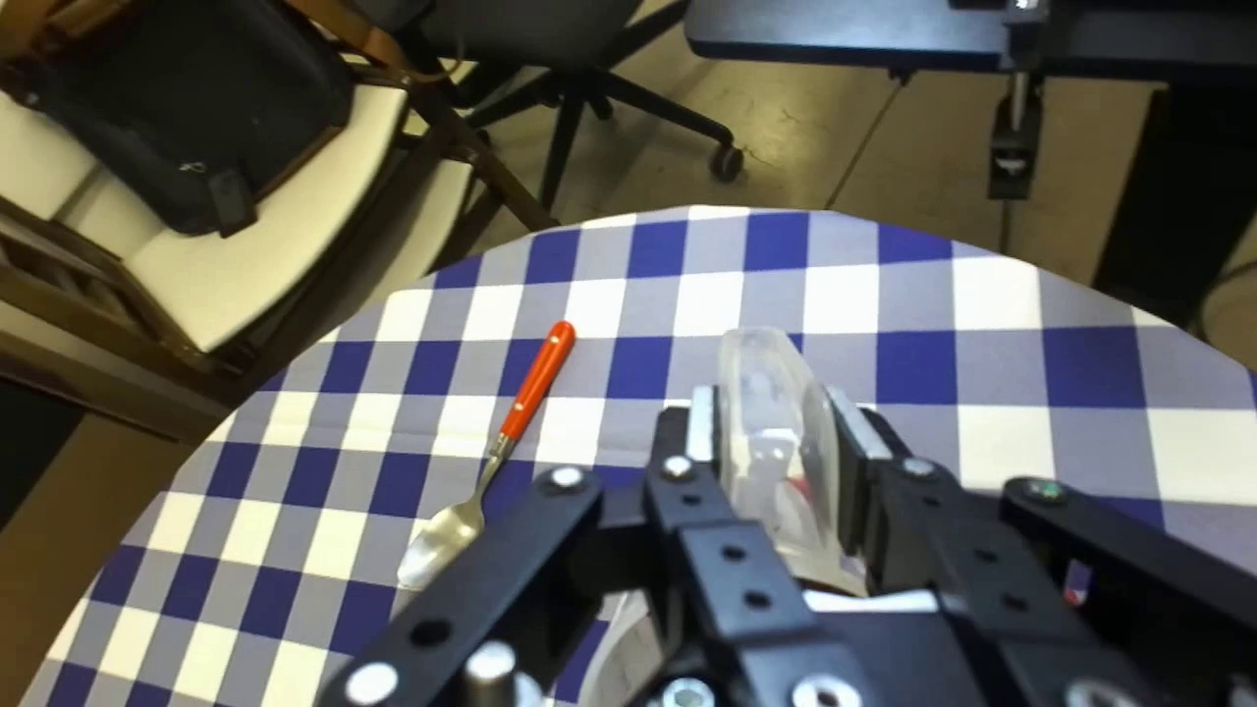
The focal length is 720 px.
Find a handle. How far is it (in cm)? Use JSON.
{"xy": [561, 337], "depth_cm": 50.6}
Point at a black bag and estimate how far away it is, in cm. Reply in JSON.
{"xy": [198, 86], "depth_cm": 99.8}
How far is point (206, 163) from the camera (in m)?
1.022
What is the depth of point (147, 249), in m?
1.102
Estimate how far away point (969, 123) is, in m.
1.424
